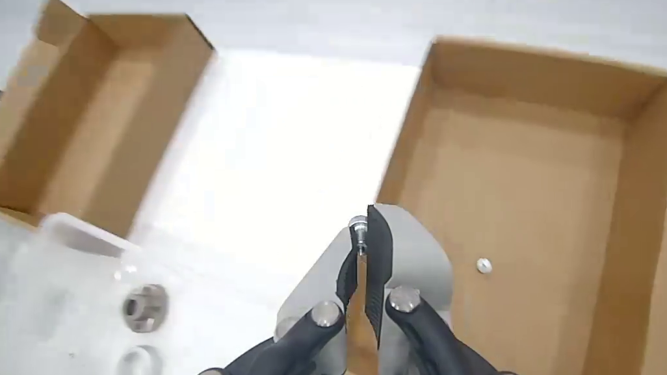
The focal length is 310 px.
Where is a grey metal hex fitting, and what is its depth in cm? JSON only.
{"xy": [145, 309], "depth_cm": 34.1}
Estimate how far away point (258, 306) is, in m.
0.334
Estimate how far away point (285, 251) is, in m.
0.348
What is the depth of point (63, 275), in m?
0.337
